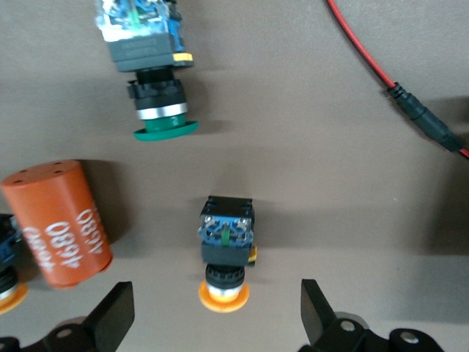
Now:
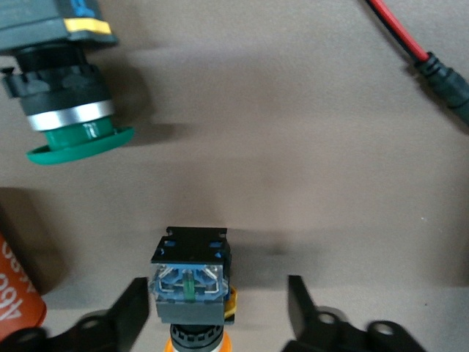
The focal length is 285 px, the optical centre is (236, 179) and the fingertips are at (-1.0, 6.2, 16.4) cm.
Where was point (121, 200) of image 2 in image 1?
[178, 173]
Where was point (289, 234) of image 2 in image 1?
[297, 205]
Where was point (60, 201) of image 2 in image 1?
[134, 172]
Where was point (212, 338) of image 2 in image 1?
[237, 278]
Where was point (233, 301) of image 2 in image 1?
[254, 252]
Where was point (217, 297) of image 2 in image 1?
[245, 244]
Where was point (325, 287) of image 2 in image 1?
[321, 249]
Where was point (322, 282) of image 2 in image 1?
[320, 246]
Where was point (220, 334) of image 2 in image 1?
[242, 278]
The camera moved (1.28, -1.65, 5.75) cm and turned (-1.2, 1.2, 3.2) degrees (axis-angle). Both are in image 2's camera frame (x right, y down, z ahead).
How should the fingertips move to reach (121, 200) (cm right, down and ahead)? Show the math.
Same point in image 1: (178, 173)
Lens distortion: small
Corrected for the turn = (178, 173) rotated by (1.2, -1.2, -3.2) degrees = (171, 170)
Parallax in x = 171 - 121 = 50 px
Pixels from centre = 171 - 236 = -65 px
Depth = (focal length * move right - pixels from centre * move ahead) / parallax = (285 * 1.28 - (-65) * 5.75) / 50 = (364.8 - (-373.75)) / 50 = 738.55 / 50 = 14.8 cm
Right of the camera = (x - centre x) * depth / focal length = (121 - 236) * 14.8 / 285 = -6.0 cm
Down from the camera = (y - centre y) * depth / focal length = (200 - 179) * 14.8 / 285 = 1.1 cm
From the fingertips = (right, down, depth) - fingertips = (-6.0, 1.1, 14.8) - (-1.0, 6.2, 16.4) = (-5.0, -5.1, -1.6) cm
Between the fingers? no
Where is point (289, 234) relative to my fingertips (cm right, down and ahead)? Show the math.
Same point in image 1: (297, 205)
Lens distortion: small
Corrected for the turn = (297, 205) rotated by (1.2, -1.2, -3.2) degrees = (292, 196)
Parallax in y = 196 - 234 = -38 px
Pixels from centre = 196 - 179 = 17 px
Depth = (focal length * move down - pixels from centre * move ahead) / parallax = (285 * (-1.65) - 17 * 5.75) / (-38) = (-470.25 - 97.75) / (-38) = -568 / (-38) = 14.9 cm
Right of the camera = (x - centre x) * depth / focal length = (289 - 236) * 14.9 / 285 = 2.8 cm
Down from the camera = (y - centre y) * depth / focal length = (234 - 179) * 14.9 / 285 = 2.9 cm
From the fingertips = (right, down, depth) - fingertips = (2.8, 2.9, 14.9) - (-1.0, 6.2, 16.4) = (3.8, -3.3, -1.5) cm
Between the fingers? no
